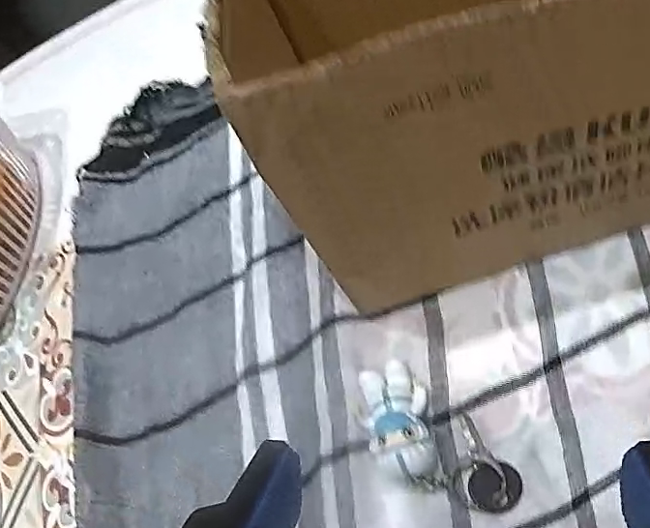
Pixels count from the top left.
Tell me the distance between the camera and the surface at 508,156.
about 188mm
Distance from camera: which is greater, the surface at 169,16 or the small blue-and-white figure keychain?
the surface at 169,16
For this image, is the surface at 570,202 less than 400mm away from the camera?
yes
